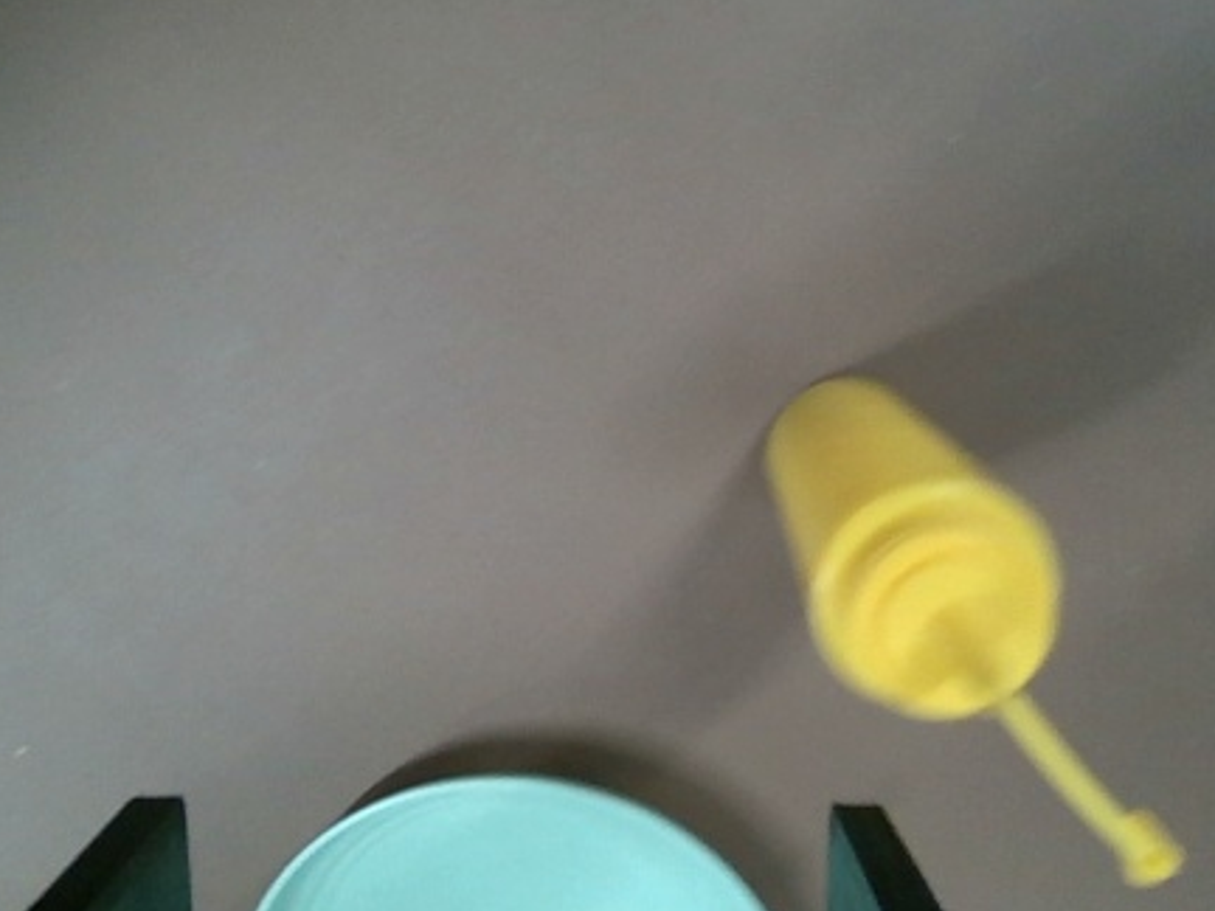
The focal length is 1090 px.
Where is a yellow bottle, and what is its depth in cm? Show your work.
Position in the image: (926, 566)
Edge pixels: (915, 716), (1054, 554)
Size in the image = √((1054 - 915)² + (716 - 554)²) = 213 px
Real size ≈ 4.1 cm
Depth = focal length · real size / size in the image = 1090 · 4.1 / 213 = 21.0 cm
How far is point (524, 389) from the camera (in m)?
0.355
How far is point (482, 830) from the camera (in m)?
0.382
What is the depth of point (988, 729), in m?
0.369
